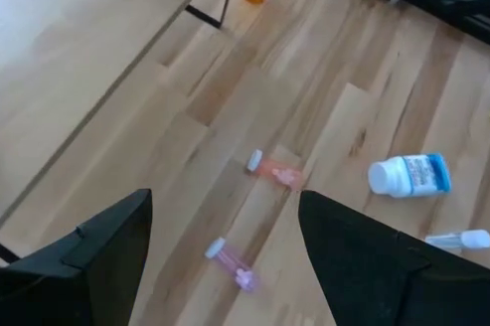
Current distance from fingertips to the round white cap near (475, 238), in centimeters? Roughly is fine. 37 centimeters.
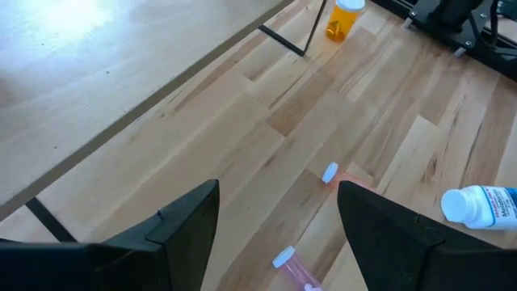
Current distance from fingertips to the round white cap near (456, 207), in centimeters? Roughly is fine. 32 centimeters.
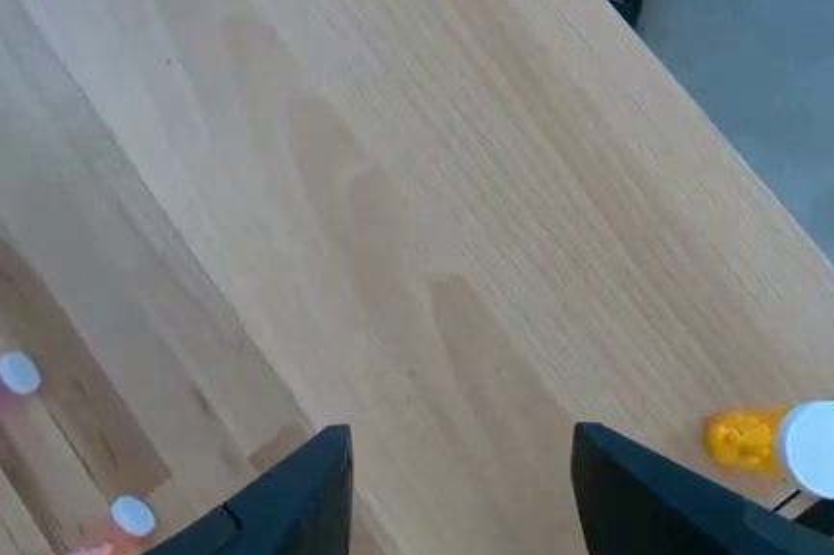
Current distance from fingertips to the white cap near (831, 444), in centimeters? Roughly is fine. 12 centimeters.
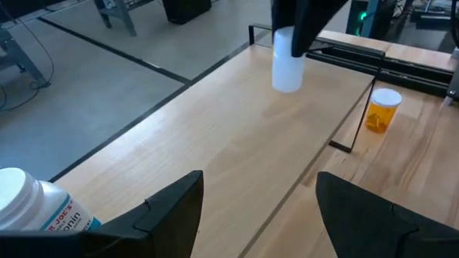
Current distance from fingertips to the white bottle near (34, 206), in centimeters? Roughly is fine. 14 centimeters.
